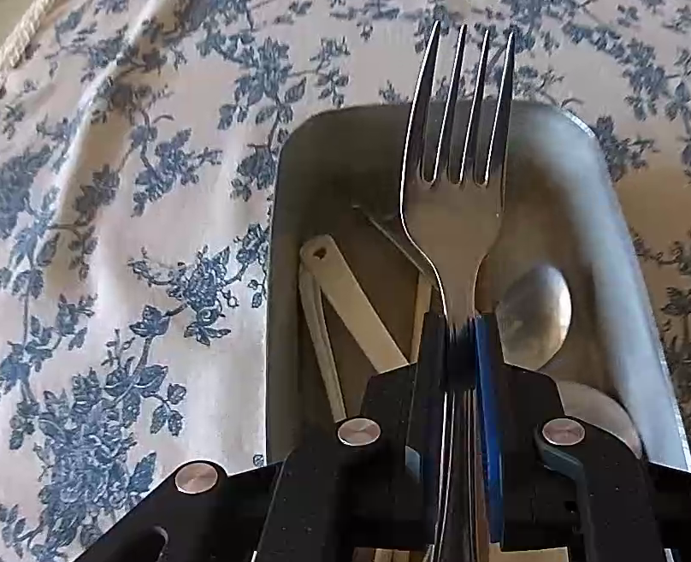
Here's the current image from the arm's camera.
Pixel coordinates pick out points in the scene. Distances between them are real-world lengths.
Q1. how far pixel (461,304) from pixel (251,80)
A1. ~22.1 cm

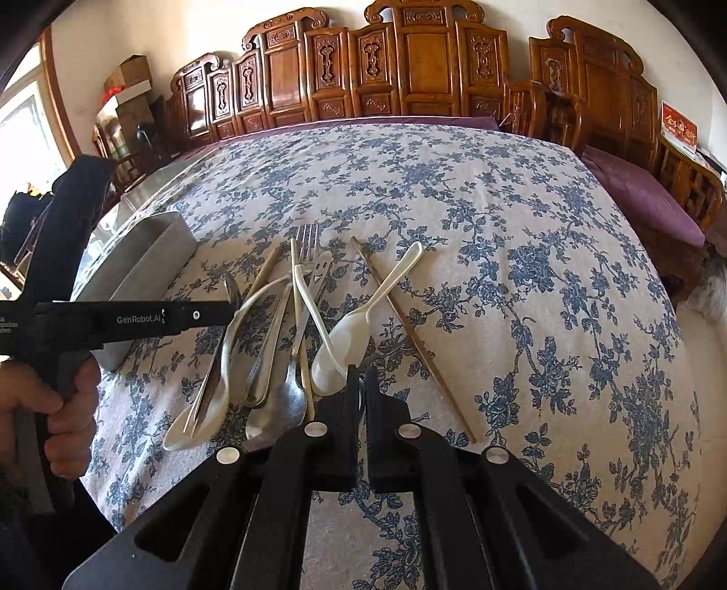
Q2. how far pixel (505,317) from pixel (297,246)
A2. ~20.5 cm

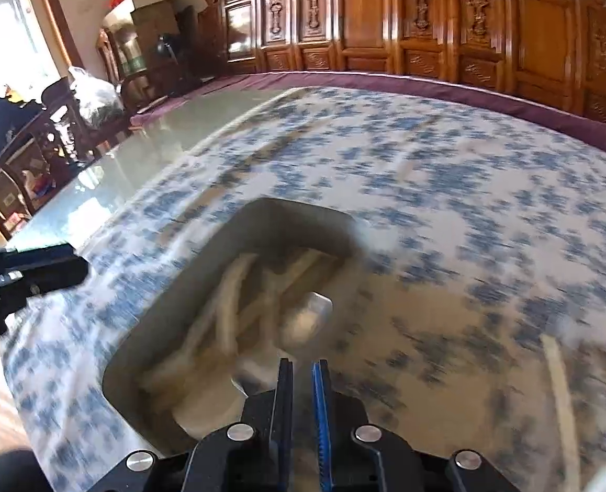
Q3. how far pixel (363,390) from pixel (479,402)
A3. ~8.3 cm

